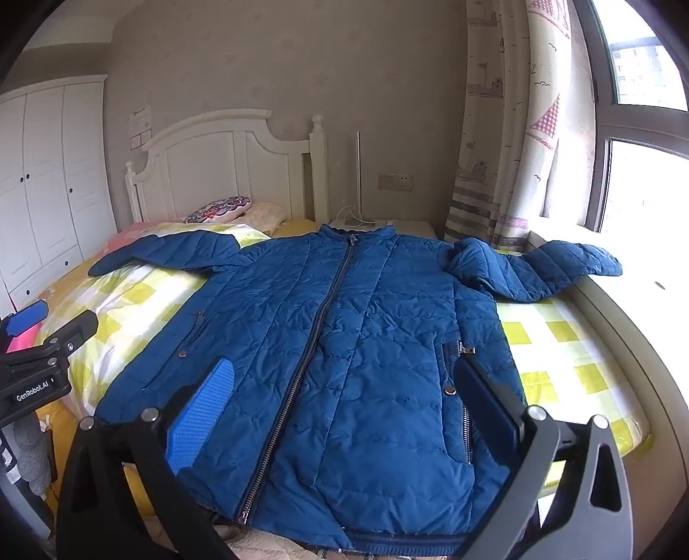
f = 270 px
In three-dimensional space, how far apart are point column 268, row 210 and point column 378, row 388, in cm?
~120.1 cm
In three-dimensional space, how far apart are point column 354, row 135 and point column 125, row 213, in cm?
~195.8 cm
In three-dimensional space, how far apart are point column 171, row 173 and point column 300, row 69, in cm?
~105.0 cm
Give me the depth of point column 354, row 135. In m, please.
~1.164 m
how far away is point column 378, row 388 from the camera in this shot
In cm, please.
~26.2 cm
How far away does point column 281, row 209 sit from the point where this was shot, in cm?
~136.0 cm
